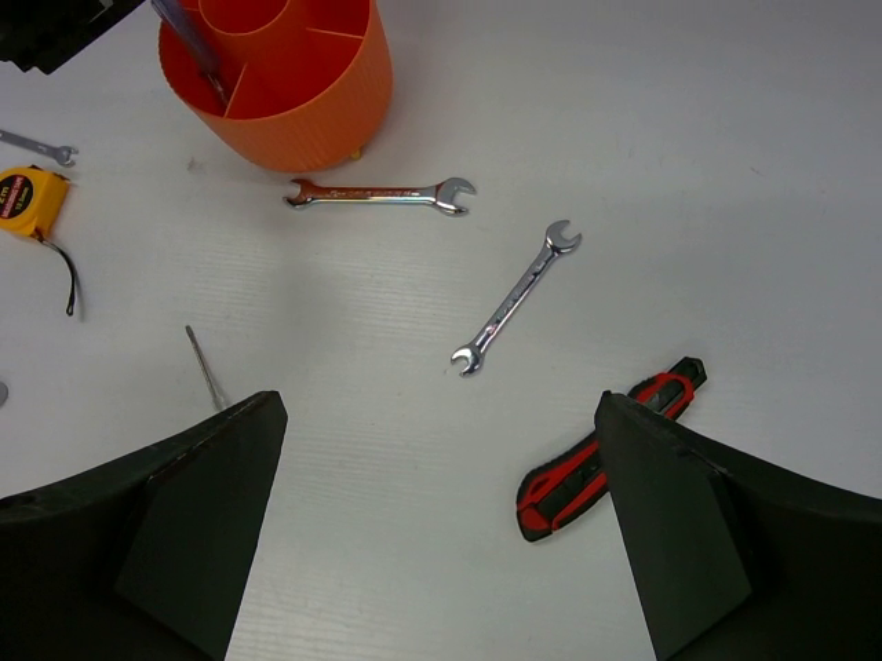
Input: what's the side-to-side gap from the fingers to the utility knife at x=568, y=479
[inches]
Output: right: 3.3
Input: how far to the wrench at x=381, y=194 from the fingertips
[inches] Number only.
Output: 11.7
Input: How far away along the pointing direction is the utility knife at x=568, y=479 from the gripper fingertips, in inches? Number only.
Output: 2.8
